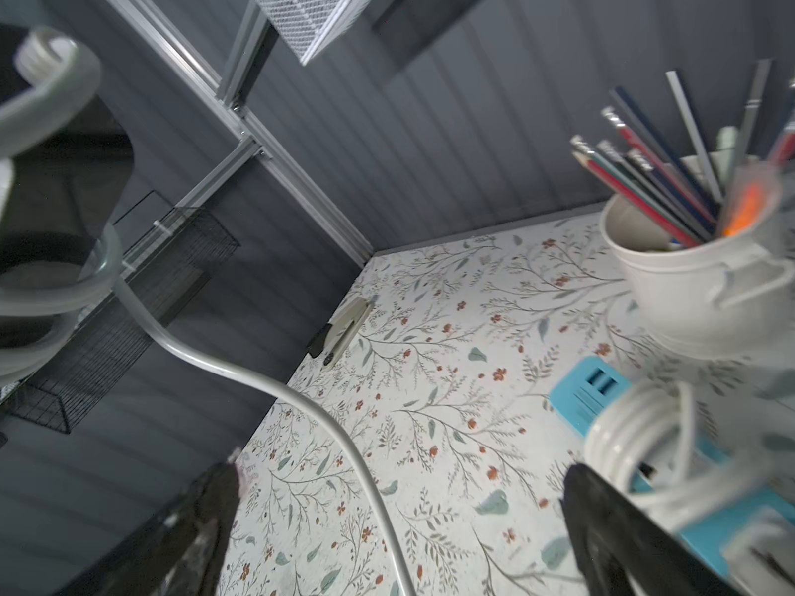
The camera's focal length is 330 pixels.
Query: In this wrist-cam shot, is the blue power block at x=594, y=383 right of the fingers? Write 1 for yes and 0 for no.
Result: 1
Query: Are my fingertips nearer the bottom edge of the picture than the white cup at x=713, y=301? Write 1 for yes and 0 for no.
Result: 1
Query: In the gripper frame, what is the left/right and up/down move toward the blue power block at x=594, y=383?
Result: 14 centimetres to the right, 7 centimetres down
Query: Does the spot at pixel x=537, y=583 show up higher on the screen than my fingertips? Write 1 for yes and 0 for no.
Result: 0
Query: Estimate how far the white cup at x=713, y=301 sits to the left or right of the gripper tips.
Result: 20 centimetres to the right
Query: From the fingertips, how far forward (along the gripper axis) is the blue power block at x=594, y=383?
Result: 12 centimetres
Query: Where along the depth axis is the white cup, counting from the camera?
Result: 21 centimetres
